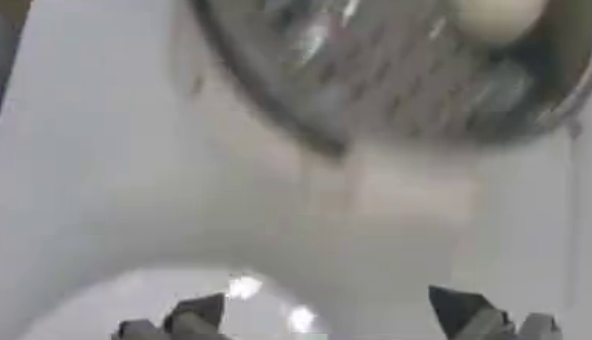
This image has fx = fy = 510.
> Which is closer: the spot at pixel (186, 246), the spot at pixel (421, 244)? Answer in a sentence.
That's the spot at pixel (186, 246).
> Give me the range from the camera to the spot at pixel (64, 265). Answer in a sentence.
The depth is 39 cm.
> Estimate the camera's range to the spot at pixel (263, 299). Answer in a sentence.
The camera is 42 cm from the spot at pixel (263, 299).
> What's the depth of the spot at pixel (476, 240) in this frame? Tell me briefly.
52 cm or so.
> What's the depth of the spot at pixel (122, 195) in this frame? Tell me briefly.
Roughly 42 cm.
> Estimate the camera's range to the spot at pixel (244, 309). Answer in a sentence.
The spot at pixel (244, 309) sits about 42 cm away.
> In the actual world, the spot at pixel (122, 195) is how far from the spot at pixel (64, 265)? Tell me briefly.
Somewhere around 7 cm.
